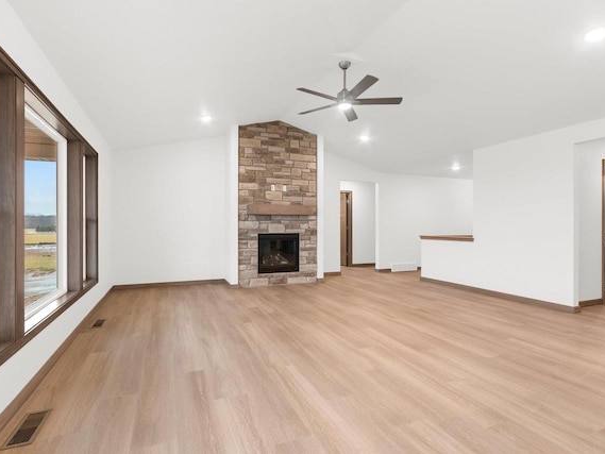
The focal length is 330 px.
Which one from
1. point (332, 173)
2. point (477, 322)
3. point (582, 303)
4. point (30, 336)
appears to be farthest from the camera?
point (332, 173)

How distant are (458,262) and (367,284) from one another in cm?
169

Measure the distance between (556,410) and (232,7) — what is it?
3.45 m

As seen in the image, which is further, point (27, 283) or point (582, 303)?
point (582, 303)

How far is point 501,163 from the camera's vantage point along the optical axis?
17.3 ft

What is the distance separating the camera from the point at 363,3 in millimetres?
2770

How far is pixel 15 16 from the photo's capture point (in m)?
1.92

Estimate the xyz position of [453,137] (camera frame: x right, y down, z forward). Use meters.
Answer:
(2.50, -1.48, 5.51)

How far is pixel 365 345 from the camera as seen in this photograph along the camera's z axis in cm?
309

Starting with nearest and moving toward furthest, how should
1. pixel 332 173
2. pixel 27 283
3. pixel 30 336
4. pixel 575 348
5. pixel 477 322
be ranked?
pixel 30 336 < pixel 27 283 < pixel 575 348 < pixel 477 322 < pixel 332 173

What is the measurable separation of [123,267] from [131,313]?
71.4 inches

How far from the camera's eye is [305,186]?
6.44m

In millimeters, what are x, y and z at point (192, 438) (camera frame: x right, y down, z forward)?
(-573, 1106, 1702)

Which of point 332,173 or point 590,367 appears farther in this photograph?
point 332,173

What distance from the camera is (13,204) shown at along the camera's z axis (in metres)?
1.87

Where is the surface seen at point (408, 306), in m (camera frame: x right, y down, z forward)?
(1.48, 1.11, 4.61)

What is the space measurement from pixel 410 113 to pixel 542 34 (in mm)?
2151

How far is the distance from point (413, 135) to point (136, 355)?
5249mm

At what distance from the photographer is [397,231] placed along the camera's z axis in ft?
27.2

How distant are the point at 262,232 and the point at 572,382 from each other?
4.66 meters

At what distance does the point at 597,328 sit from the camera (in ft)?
12.1

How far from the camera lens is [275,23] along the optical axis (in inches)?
111

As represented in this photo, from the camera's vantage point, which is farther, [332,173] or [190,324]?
[332,173]
